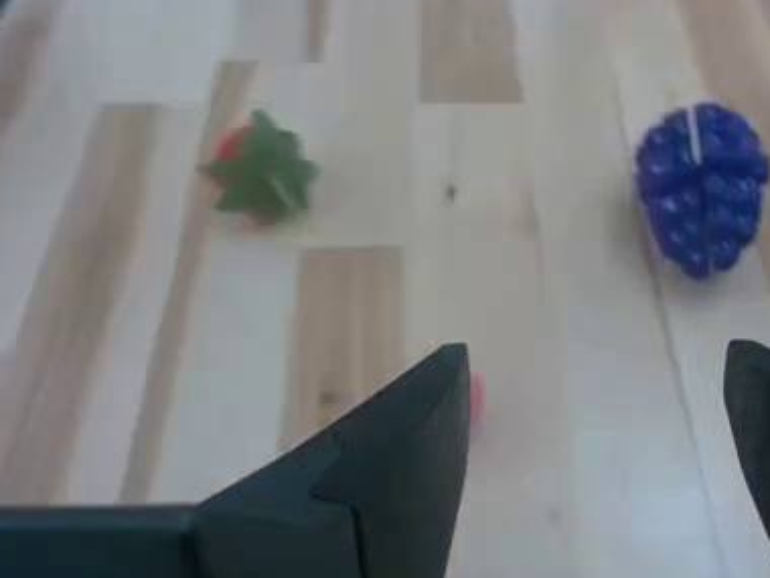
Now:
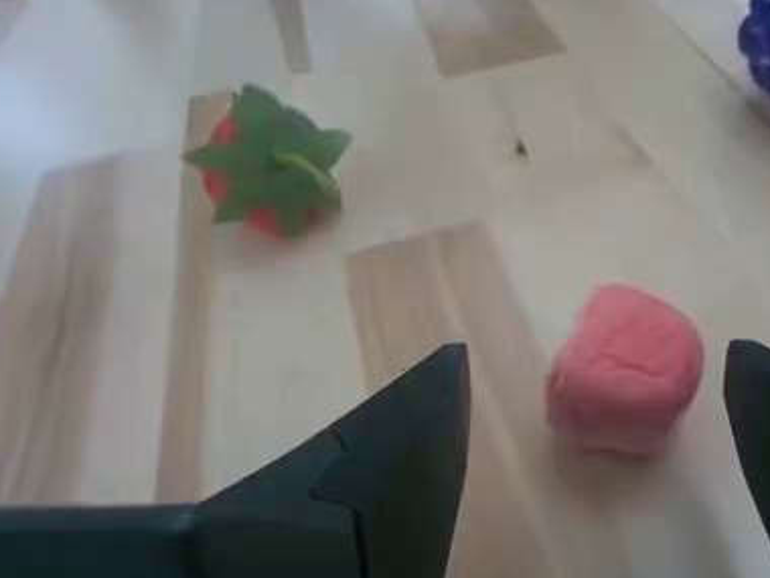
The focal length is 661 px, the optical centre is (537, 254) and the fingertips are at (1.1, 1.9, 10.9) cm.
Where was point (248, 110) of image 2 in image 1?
[250, 135]
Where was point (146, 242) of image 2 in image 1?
[166, 195]
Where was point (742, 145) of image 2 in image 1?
[611, 237]
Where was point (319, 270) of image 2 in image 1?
[281, 257]
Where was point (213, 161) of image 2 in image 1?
[218, 171]
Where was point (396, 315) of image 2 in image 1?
[322, 317]
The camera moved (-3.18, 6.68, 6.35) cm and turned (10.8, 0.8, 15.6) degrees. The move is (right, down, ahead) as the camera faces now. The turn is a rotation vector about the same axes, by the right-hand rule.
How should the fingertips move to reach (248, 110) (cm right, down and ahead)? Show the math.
In image 1: (250, 135)
Lens distortion: small
Corrected for the turn = (250, 135) rotated by (-10.8, -0.8, -15.6) degrees = (236, 342)
Shift in y = 342 − 110 = 232 px
Pixels from centre = 342 − 254 = 88 px
Depth = (focal length × move down − pixels from centre × move ahead) / shift = (661 × 6.68 − 88 × 6.35) / 232 = (4415.48 − 558.8) / 232 = 3856.68 / 232 = 16.6 cm
Right of the camera = (x − centre x) × depth / focal length = (248 − 537) × 16.6 / 661 = -7.3 cm
Down from the camera = (y − centre y) × depth / focal length = (110 − 254) × 16.6 / 661 = -3.6 cm
From the fingertips = (right, down, depth) − fingertips = (-7.3, -3.6, 16.6) − (1.1, 1.9, 10.9) = (-8.4, -5.5, 5.7) cm
If I closed now, would that point be between the fingertips? no
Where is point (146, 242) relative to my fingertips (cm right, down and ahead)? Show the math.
In image 1: (166, 195)
Lens distortion: small
Corrected for the turn = (166, 195) rotated by (-10.8, -0.8, -15.6) degrees = (163, 424)
Shift in y = 424 − 242 = 182 px
Pixels from centre = 424 − 254 = 170 px
Depth = (focal length × move down − pixels from centre × move ahead) / shift = (661 × 6.68 − 170 × 6.35) / 182 = (4415.48 − 1079.5) / 182 = 3335.98 / 182 = 18.3 cm
Right of the camera = (x − centre x) × depth / focal length = (146 − 537) × 18.3 / 661 = -10.8 cm
Down from the camera = (y − centre y) × depth / focal length = (242 − 254) × 18.3 / 661 = -0.3 cm
From the fingertips = (right, down, depth) − fingertips = (-10.8, -0.3, 18.3) − (1.1, 1.9, 10.9) = (-11.9, -2.2, 7.4) cm
If I closed now, would that point be between the fingertips? no
